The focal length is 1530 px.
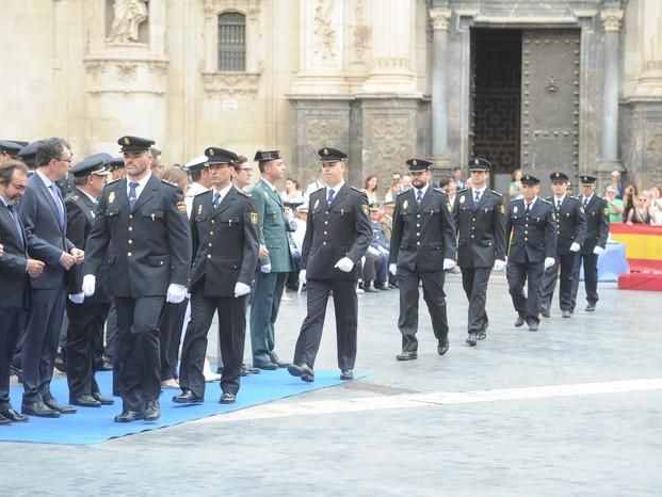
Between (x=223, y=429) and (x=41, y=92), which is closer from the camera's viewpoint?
(x=223, y=429)

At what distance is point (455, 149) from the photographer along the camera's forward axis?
96.4 feet

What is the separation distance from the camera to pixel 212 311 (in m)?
12.4

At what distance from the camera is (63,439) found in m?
10.4

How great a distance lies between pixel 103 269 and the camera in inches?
455

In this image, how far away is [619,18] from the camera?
28897 millimetres

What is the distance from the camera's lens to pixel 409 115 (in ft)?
93.0

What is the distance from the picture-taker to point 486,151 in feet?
106

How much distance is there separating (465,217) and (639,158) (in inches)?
479

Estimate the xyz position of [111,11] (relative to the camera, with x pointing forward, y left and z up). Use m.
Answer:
(29.19, 4.18, 4.52)

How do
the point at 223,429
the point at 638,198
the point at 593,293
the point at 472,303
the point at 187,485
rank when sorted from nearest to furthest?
the point at 187,485 < the point at 223,429 < the point at 472,303 < the point at 593,293 < the point at 638,198

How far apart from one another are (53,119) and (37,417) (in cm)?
1915

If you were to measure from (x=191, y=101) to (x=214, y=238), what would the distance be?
17509 mm

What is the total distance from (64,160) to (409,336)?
4711mm

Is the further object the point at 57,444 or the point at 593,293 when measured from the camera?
the point at 593,293

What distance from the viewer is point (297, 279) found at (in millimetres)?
22940

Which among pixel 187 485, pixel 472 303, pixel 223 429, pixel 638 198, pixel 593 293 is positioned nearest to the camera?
pixel 187 485

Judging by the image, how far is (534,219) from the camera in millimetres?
18692

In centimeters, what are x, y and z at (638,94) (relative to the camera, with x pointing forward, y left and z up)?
(2838, -569, 286)

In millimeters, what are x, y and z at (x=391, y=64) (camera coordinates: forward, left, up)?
(28214, -1119, 3388)

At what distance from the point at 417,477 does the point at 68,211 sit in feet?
14.3

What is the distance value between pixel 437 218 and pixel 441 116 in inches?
555

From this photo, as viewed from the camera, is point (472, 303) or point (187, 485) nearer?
point (187, 485)
